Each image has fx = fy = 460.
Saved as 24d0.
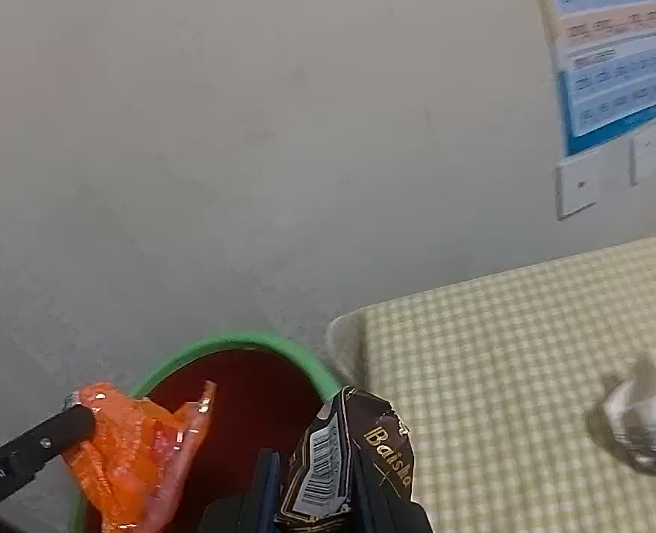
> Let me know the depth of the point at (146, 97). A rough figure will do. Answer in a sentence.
From the viewpoint of this photo, the point at (146, 97) is 15 inches away.
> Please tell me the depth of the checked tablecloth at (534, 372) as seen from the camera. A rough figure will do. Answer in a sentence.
The distance between the lens and the checked tablecloth at (534, 372) is 11 inches.
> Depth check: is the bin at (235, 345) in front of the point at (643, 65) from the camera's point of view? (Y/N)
Y
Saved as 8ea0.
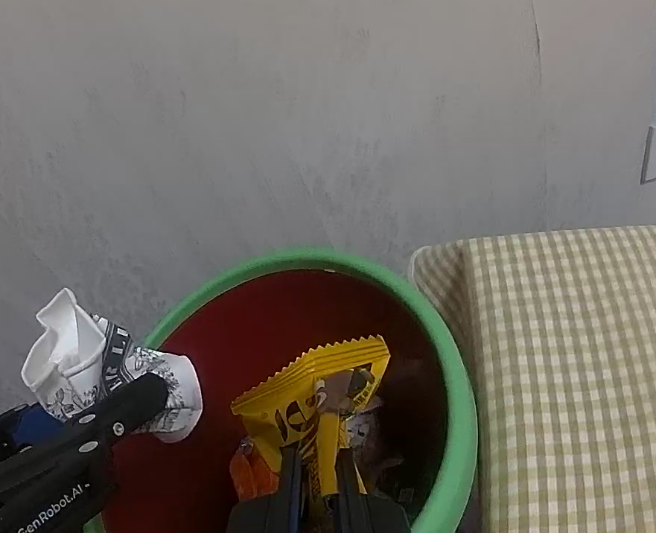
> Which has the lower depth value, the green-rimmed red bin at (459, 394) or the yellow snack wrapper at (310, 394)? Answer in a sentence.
In the comparison between the green-rimmed red bin at (459, 394) and the yellow snack wrapper at (310, 394), the closer to the camera is the yellow snack wrapper.
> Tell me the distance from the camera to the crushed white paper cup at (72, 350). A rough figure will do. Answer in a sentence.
The crushed white paper cup at (72, 350) has a depth from the camera of 7 inches.
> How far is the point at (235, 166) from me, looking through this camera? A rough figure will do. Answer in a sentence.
The distance from the camera to the point at (235, 166) is 15 inches.
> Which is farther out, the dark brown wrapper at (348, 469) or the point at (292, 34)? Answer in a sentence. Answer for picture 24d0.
Comparing the point at (292, 34) and the dark brown wrapper at (348, 469), the more distant object is the point at (292, 34).
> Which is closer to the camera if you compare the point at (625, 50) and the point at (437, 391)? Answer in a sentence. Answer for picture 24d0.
Looking at the point at (625, 50) and the point at (437, 391), the camera sits closer to the point at (437, 391).
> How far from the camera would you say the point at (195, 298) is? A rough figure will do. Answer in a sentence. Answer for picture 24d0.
The camera sees the point at (195, 298) at a depth of 19 inches.
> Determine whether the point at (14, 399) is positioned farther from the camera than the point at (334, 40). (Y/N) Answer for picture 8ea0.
Y
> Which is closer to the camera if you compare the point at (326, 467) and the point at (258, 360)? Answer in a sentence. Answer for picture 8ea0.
Of the point at (258, 360) and the point at (326, 467), the one nearer the lens is the point at (326, 467).
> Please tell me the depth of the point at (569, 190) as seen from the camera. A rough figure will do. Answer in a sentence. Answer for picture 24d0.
The depth at the point at (569, 190) is 23 inches.
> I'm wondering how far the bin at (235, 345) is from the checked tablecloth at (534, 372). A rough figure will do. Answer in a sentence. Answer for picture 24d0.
Going straight from the checked tablecloth at (534, 372) to the bin at (235, 345) covers 9 inches.
